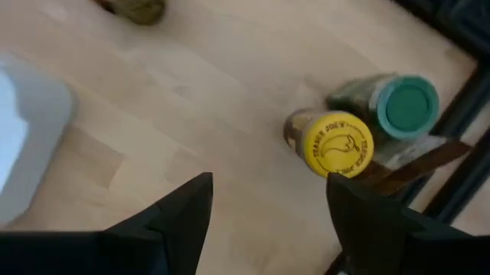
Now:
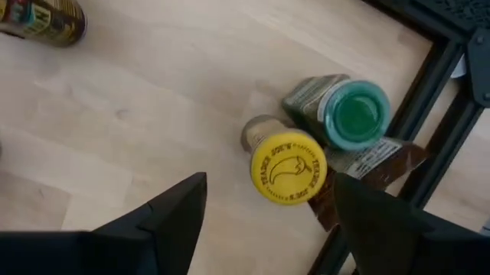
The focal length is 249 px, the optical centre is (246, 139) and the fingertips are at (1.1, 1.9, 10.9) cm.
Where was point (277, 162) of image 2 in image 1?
[330, 138]
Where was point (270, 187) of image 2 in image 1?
[320, 160]
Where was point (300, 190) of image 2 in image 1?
[346, 167]
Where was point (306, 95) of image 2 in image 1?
[357, 88]
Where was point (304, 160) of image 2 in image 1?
[354, 140]
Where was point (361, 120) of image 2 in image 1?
[412, 112]
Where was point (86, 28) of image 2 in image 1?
[165, 12]
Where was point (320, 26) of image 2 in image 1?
[372, 33]
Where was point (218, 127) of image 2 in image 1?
[264, 113]
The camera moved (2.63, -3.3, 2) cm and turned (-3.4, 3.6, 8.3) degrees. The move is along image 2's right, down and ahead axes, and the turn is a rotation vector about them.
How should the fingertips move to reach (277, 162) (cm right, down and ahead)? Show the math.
Match in image 1: (330, 138)
Lens distortion: small
Corrected for the turn = (330, 138) rotated by (3.4, -3.6, -8.3) degrees = (311, 113)
Parallax in y = 113 - 162 = -49 px
Pixels from centre = 113 - 139 = -26 px
Depth = (focal length * move down - pixels from centre * move ahead) / parallax = (249 * (-3.3) - (-26) * 2) / (-49) = (-821.7 - (-52)) / (-49) = -769.7 / (-49) = 15.7 cm
Right of the camera = (x - centre x) * depth / focal length = (277 - 246) * 15.7 / 249 = 2.0 cm
Down from the camera = (y - centre y) * depth / focal length = (162 - 139) * 15.7 / 249 = 1.5 cm
Offset = (right, down, depth) - fingertips = (2.0, 1.5, 15.7) - (1.1, 1.9, 10.9) = (0.9, -0.4, 4.8) cm
Between the fingers? no
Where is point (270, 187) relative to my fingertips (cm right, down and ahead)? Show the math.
Match in image 1: (320, 160)
Lens distortion: small
Corrected for the turn = (320, 160) rotated by (3.4, -3.6, -8.3) degrees = (304, 135)
Parallax in y = 135 - 187 = -52 px
Pixels from centre = 135 - 139 = -4 px
Depth = (focal length * move down - pixels from centre * move ahead) / parallax = (249 * (-3.3) - (-4) * 2) / (-52) = (-821.7 - (-8)) / (-52) = -813.7 / (-52) = 15.6 cm
Right of the camera = (x - centre x) * depth / focal length = (270 - 246) * 15.6 / 249 = 1.5 cm
Down from the camera = (y - centre y) * depth / focal length = (187 - 139) * 15.6 / 249 = 3.0 cm
Offset = (right, down, depth) - fingertips = (1.5, 3.0, 15.6) - (1.1, 1.9, 10.9) = (0.4, 1.1, 4.7) cm
Between the fingers? no
